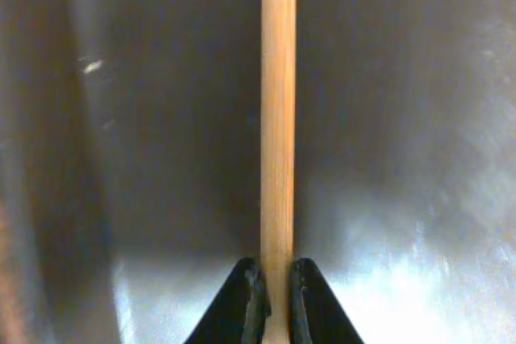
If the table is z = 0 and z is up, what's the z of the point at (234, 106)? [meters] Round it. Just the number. 0.00
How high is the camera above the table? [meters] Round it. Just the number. 0.10
